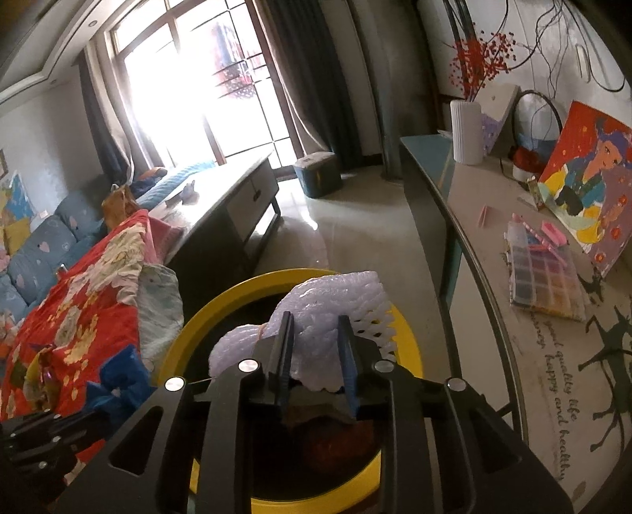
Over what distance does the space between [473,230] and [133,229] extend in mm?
730

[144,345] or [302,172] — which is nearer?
[144,345]

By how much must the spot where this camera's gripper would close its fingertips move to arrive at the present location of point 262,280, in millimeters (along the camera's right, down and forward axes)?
(-66, -12, 169)

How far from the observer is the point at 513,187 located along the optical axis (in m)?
0.438

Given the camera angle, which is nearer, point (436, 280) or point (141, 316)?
point (141, 316)

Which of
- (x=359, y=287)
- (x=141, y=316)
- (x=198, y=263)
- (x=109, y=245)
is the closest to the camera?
(x=359, y=287)

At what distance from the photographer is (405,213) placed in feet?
4.019

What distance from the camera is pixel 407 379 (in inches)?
2.69

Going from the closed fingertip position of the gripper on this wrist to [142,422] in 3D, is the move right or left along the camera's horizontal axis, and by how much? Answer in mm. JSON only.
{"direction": "left", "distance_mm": 50}

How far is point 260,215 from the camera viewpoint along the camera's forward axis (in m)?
1.275

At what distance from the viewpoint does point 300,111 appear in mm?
1482

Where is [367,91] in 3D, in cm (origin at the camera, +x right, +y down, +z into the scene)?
(38.4, -122.4, 141.7)

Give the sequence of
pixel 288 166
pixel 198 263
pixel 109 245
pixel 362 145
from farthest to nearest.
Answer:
pixel 288 166, pixel 362 145, pixel 198 263, pixel 109 245

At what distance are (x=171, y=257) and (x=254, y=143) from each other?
1832mm

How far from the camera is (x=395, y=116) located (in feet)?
4.100

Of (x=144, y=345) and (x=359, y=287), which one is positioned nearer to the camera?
(x=359, y=287)

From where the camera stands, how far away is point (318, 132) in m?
1.597

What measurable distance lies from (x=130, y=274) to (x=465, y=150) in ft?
2.818

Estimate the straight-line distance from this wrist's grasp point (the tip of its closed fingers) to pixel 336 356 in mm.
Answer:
23

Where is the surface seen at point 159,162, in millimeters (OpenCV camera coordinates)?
(-1751, -1099, 2166)

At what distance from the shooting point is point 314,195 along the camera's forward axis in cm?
163.1

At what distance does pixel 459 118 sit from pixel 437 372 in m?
0.735

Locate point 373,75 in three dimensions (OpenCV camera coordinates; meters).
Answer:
(0.362, -1.136, 1.140)

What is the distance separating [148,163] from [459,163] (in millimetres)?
2848

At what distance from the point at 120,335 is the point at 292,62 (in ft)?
5.784

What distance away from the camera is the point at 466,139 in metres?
0.542

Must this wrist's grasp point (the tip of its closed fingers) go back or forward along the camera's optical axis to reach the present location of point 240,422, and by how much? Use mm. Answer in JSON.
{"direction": "back", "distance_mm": 77}
